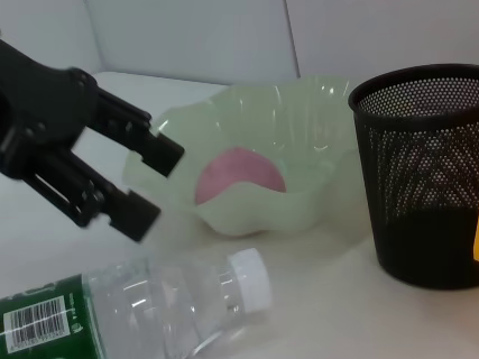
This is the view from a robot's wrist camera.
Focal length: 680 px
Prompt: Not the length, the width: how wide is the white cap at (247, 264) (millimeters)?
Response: 16 mm

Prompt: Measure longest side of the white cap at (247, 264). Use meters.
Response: 0.031 m

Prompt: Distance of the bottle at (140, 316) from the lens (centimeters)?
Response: 35.8 cm

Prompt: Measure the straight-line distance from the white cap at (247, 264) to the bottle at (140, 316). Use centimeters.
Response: 6.3 cm

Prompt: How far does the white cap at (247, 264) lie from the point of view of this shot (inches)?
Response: 14.4 in

